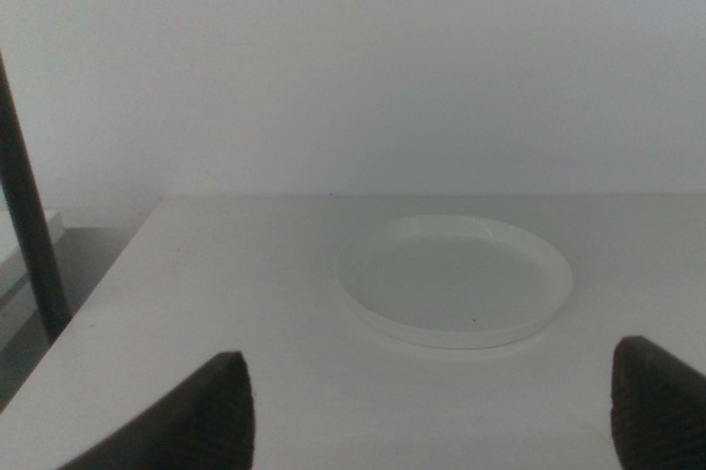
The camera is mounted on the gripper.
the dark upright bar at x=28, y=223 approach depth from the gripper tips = 27.9 cm
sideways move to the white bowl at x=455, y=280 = right: 2.7 cm
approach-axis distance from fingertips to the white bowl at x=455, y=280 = 33.6 cm
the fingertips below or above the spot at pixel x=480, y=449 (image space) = above
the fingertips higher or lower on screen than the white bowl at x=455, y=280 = lower
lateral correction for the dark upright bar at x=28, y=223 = left
